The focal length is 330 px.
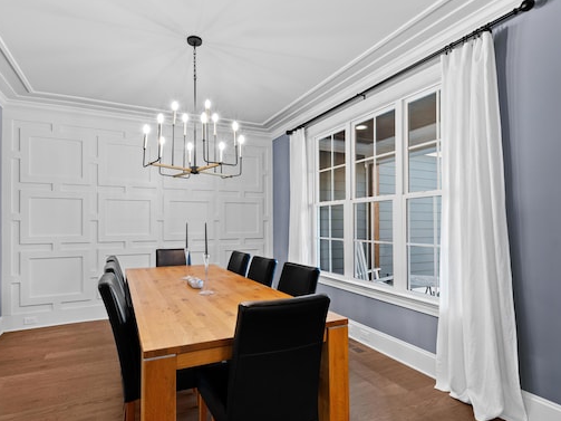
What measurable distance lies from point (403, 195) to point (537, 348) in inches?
57.9

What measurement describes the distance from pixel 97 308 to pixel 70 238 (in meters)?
0.96

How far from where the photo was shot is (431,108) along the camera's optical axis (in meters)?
3.04

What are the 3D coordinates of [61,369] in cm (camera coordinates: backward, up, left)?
(-271, -138, 190)

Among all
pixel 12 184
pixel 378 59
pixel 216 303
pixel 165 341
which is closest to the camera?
pixel 165 341

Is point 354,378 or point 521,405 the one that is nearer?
point 521,405

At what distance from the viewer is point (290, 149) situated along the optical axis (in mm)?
4703

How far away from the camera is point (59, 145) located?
3912mm

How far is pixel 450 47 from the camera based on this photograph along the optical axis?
8.46ft

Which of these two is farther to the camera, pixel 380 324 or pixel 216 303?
pixel 380 324

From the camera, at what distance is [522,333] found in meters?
2.24

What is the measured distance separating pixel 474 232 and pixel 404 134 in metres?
1.20

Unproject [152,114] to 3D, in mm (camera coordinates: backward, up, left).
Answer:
(-4328, 1284, 1729)

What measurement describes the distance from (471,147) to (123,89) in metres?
3.41

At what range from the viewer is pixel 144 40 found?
2642 millimetres

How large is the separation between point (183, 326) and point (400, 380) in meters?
2.00

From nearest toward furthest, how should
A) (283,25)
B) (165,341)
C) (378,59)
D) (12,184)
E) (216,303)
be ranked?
(165,341)
(216,303)
(283,25)
(378,59)
(12,184)

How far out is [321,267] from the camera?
4.36 m

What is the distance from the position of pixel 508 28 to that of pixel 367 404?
2703 mm

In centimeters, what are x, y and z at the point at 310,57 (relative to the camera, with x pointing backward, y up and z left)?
(-306, 138, -26)

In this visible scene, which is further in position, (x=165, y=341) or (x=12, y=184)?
(x=12, y=184)

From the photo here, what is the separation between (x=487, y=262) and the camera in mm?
2266

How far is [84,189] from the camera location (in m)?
4.03
